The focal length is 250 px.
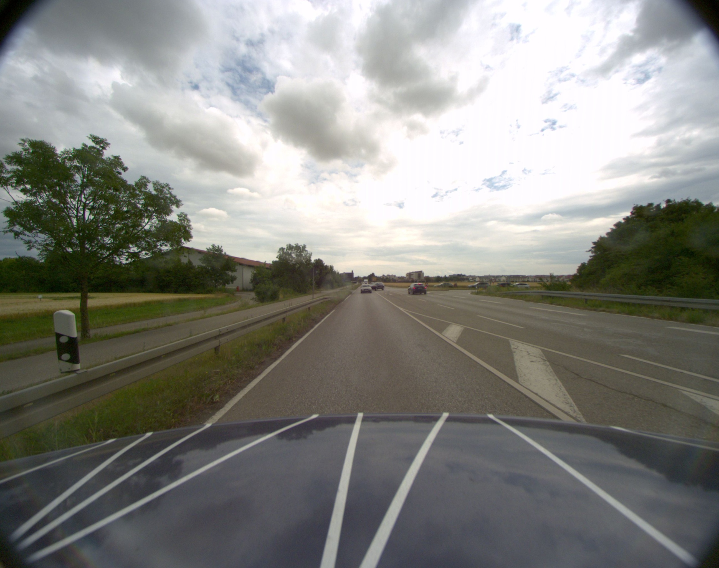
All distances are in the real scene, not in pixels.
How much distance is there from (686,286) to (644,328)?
537cm

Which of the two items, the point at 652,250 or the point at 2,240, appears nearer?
the point at 2,240

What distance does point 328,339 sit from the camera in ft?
25.1

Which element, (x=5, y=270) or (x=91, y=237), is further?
(x=5, y=270)

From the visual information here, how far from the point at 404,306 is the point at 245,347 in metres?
12.5

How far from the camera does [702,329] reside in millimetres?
7456

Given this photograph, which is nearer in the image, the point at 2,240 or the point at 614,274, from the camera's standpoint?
the point at 2,240

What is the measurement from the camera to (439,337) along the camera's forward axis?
24.4 ft

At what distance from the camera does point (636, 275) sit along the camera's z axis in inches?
620

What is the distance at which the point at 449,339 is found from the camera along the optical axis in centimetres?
722

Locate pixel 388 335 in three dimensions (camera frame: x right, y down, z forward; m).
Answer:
(0.87, 1.53, 7.94)

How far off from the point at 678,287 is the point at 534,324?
7375 mm

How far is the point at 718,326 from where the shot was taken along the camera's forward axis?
737cm

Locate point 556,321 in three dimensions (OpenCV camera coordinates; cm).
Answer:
(747, 133, 964)

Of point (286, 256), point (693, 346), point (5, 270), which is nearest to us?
point (693, 346)

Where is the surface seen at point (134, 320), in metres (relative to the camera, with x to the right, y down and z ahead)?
(-14.94, 2.21, 16.65)

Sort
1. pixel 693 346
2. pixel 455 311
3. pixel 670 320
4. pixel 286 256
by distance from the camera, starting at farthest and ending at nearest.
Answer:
pixel 286 256
pixel 455 311
pixel 670 320
pixel 693 346

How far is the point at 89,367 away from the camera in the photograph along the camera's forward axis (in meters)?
5.68

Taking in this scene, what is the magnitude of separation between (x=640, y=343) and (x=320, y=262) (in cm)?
6405

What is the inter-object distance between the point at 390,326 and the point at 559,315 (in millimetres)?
7663

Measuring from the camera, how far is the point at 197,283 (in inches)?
1694

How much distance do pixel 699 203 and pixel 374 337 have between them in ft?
113

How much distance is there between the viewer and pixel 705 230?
12914 mm
